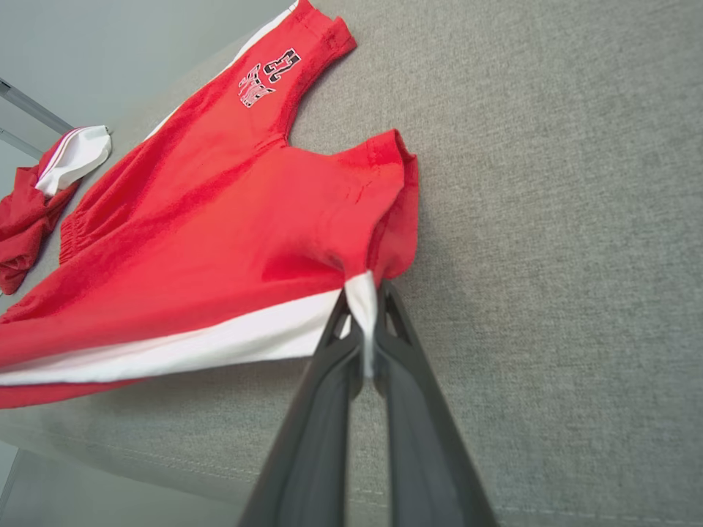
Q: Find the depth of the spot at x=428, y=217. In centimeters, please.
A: 17 centimeters
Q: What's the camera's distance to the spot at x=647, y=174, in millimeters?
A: 132 millimeters
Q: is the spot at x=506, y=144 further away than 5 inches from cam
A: yes
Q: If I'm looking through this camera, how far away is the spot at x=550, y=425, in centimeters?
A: 13 centimeters
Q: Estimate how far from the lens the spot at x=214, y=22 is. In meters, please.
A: 0.72 meters
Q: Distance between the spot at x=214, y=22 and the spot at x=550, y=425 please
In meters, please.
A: 0.88 meters
